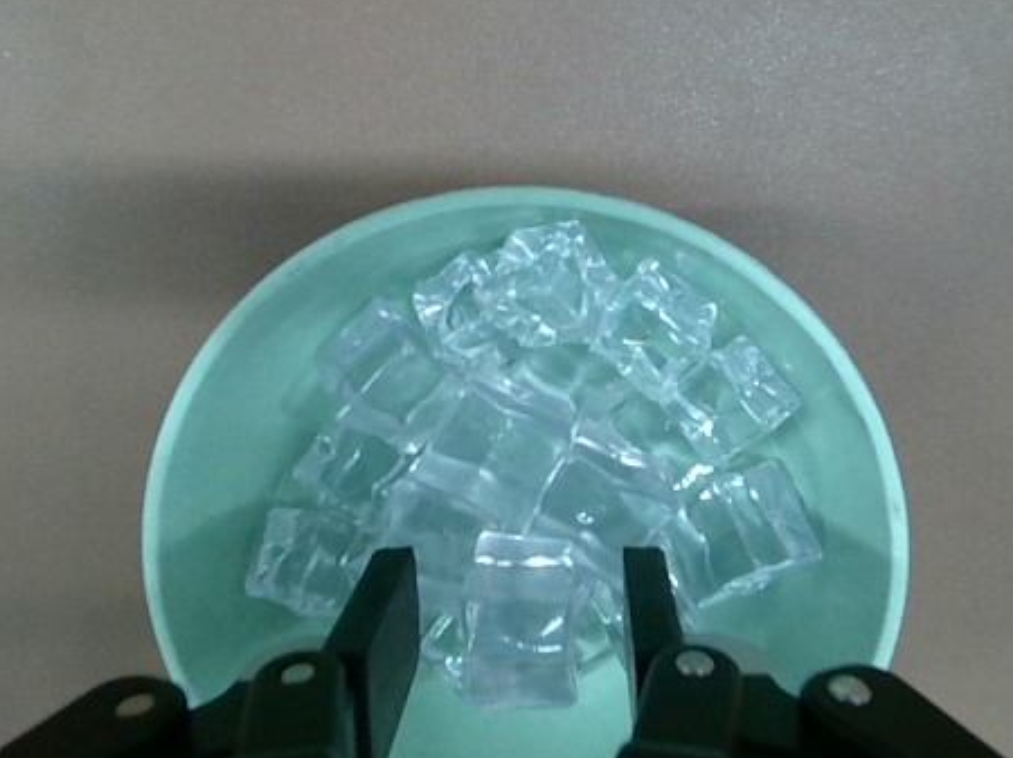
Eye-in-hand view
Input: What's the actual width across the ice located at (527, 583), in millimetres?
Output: Around 22 mm.
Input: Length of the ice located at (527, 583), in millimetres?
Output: Around 31 mm.
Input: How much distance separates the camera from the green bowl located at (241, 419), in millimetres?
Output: Around 165 mm.
